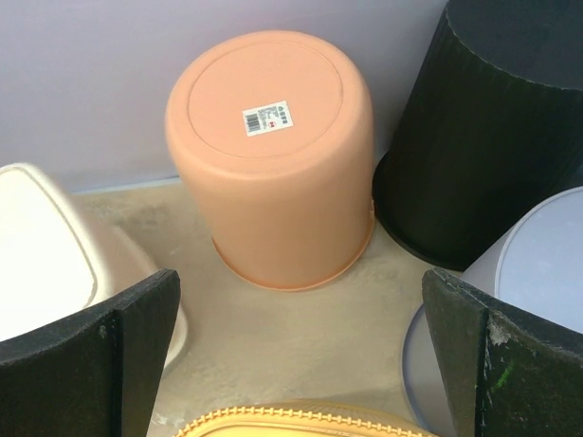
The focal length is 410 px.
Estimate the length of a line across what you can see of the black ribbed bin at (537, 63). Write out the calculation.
True span: about 18.7 cm
Opposite edges: (424, 61), (574, 170)
Span in the image = sqrt((574 - 424)^2 + (170 - 61)^2) = 185 px
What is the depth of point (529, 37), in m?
0.358
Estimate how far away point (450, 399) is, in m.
0.124
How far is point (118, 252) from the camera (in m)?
0.416
